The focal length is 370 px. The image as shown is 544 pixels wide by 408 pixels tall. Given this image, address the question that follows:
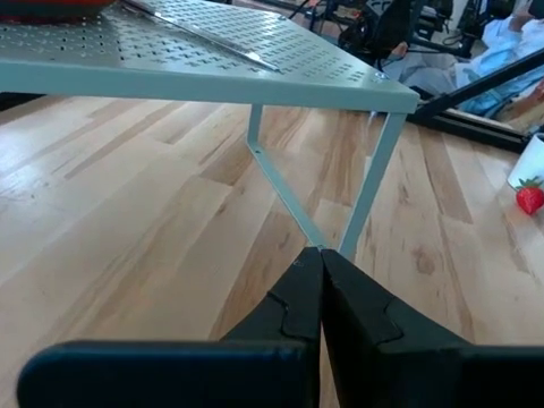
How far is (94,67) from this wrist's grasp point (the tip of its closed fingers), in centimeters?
12.2

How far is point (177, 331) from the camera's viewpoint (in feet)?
0.760

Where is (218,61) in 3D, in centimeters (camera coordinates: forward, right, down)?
(19.2, -2.8, -7.4)

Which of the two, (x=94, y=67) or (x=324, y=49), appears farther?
(x=324, y=49)

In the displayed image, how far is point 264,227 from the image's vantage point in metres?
0.334

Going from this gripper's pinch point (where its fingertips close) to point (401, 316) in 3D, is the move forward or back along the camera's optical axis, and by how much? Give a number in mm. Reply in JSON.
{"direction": "back", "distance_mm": 44}

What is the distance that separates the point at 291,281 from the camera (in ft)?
0.268

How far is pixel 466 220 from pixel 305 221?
20.3 cm

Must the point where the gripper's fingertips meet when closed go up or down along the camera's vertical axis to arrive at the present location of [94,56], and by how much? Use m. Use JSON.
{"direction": "up", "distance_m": 0.085}

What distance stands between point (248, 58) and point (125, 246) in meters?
0.168

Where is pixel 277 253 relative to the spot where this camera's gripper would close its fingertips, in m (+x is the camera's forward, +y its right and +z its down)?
(0.199, -0.009, 0.021)

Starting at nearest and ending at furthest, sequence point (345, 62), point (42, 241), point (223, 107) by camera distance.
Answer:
point (345, 62) < point (42, 241) < point (223, 107)

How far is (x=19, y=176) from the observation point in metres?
0.326

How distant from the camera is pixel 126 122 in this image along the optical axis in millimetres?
448

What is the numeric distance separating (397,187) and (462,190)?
104 mm

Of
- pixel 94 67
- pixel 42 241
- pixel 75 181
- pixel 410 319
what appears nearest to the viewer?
pixel 410 319

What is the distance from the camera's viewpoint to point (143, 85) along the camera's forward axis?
16.2cm

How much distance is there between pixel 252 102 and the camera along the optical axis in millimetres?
186

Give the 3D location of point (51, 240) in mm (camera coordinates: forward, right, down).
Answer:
(273, -162, 27)

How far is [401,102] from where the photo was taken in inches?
8.62

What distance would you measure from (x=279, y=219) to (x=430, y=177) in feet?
0.842

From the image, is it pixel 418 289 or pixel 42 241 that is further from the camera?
pixel 418 289

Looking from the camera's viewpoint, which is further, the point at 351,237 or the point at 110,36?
the point at 351,237

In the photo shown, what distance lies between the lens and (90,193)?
1.069 ft

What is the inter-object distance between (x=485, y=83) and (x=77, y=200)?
0.639 metres

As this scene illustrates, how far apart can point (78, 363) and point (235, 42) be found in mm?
236

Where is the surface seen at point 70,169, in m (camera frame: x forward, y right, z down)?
(0.348, -0.188, -0.032)
